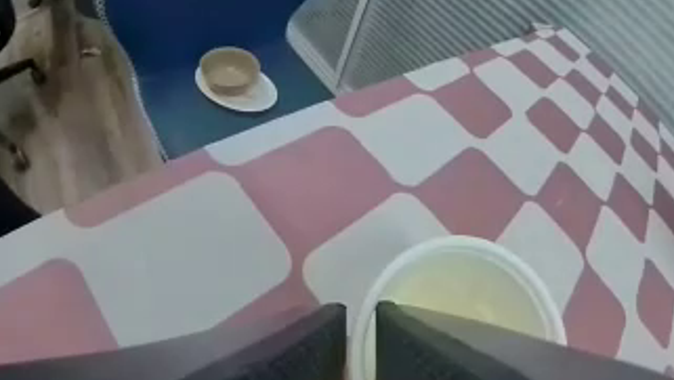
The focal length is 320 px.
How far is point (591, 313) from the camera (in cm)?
21.1
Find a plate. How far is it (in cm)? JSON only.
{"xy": [261, 95], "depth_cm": 66.6}
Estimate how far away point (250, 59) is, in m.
0.675
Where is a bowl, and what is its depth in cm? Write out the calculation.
Pixel: (229, 70)
Opposite edges: (202, 71), (259, 71)
Size in pixels = 259 - 202 = 57 px
Real size: about 12.5 cm
Depth = focal length * real size / size in pixels = 320 * 12.5 / 57 = 70.2 cm
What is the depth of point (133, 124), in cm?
103.9
